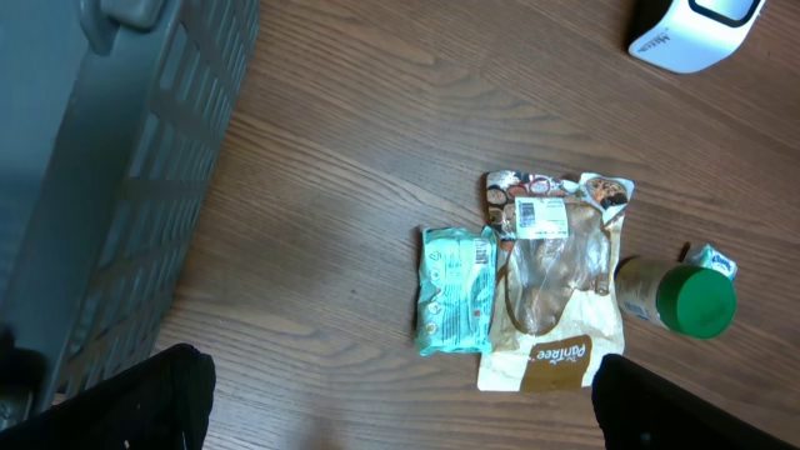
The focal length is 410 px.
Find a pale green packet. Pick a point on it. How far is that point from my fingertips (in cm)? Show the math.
Where the fingertips would meet: pixel (397, 370), depth ≈ 9.5 cm
Pale green packet: pixel (459, 250), depth ≈ 38.1 cm
Ahead = object depth - fingertip depth = 38.1 - 9.5 = 28.6 cm
Right of the fingertips ≈ 5.5 cm
Down from the fingertips ≈ -1.1 cm
Straight-line distance = sqrt(ahead^2 + right^2 + down^2) = sqrt(28.6^2 + 5.5^2 + (-1.1)^2) = 29.1 cm
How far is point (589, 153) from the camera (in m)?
0.43
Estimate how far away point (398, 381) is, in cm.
40.3
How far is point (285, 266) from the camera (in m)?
0.38
